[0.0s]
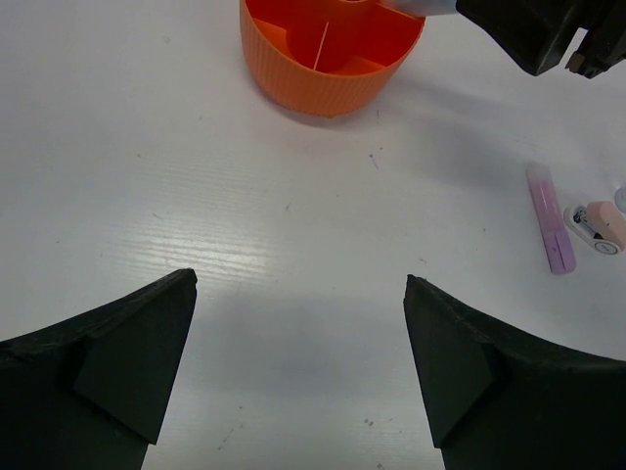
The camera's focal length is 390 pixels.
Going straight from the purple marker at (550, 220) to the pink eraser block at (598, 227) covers 0.04 m.
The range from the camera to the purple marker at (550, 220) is 0.41 m.
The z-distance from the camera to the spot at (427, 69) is 0.41 m.
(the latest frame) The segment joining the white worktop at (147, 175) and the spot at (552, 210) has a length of 0.41 m.
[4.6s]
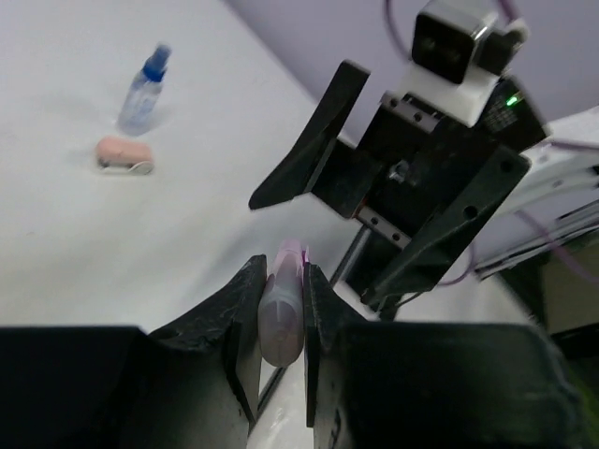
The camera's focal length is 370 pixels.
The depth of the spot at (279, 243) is 0.53 m.
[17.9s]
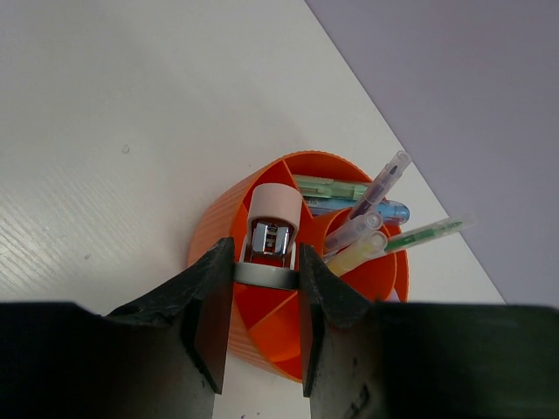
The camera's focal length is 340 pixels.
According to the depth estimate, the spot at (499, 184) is 0.41 m from the camera.
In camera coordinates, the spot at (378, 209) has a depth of 0.24 m.
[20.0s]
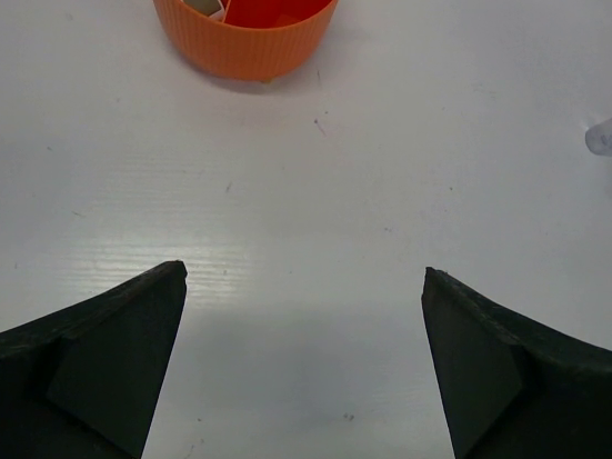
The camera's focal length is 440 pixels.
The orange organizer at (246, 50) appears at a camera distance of 0.31 m.
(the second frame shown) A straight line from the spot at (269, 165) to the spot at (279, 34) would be 0.37 m long.
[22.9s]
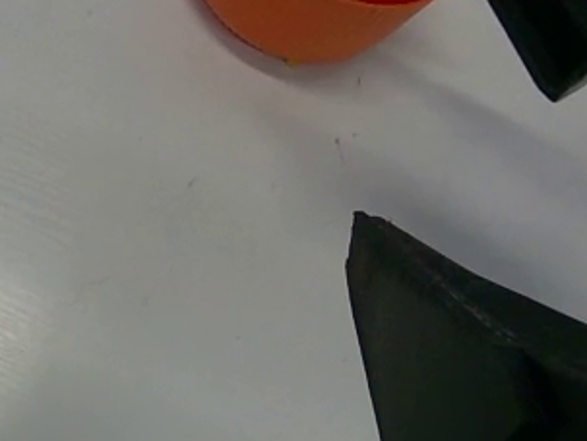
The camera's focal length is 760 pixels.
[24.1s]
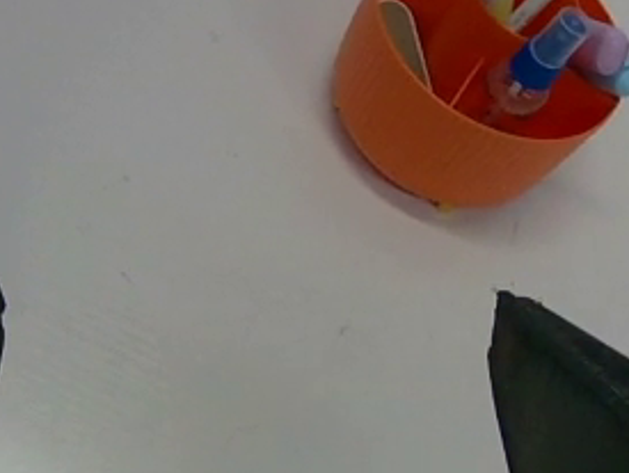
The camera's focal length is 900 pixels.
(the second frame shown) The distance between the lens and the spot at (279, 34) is 0.80 m.
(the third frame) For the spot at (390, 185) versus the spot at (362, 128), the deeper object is the spot at (362, 128).
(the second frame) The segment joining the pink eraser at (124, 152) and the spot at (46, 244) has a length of 0.12 m.
